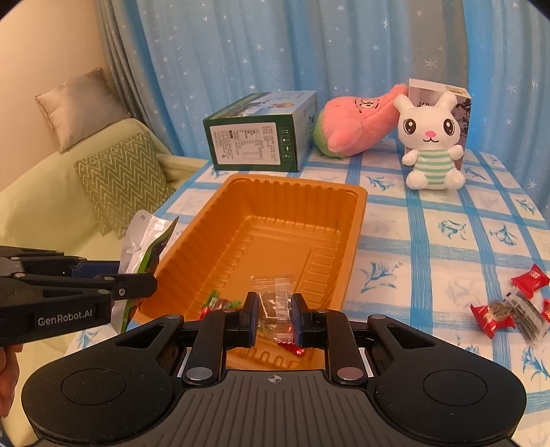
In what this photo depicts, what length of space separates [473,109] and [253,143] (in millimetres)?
625

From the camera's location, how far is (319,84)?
2.340ft

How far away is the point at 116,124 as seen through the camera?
3.485ft

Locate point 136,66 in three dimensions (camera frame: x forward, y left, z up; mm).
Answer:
(965, 700, 883)

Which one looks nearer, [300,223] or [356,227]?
[356,227]

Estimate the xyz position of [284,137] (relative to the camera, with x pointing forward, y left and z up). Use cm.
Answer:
(47.7, -2.1, 19.6)

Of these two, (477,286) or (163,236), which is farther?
(477,286)

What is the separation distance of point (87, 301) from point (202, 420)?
97mm

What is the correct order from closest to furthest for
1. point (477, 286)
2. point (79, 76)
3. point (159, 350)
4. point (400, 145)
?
point (159, 350), point (477, 286), point (400, 145), point (79, 76)

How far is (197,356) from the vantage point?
6.5cm

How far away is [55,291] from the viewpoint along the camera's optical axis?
86 mm

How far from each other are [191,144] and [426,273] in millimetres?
1251

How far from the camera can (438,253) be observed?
314 mm

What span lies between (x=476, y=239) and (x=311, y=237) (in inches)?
10.70

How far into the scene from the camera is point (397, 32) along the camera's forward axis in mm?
468

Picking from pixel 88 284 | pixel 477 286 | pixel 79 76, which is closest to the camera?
pixel 88 284

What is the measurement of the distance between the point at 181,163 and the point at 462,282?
1.172 metres

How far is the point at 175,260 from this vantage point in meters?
0.300

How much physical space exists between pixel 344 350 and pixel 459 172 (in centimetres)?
45.1

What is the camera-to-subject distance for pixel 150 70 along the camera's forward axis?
1002mm

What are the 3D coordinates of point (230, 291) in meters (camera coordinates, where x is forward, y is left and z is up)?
(0.325, 0.055, -0.068)

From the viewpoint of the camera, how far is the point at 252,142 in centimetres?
50.6

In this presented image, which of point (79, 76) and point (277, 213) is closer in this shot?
point (277, 213)
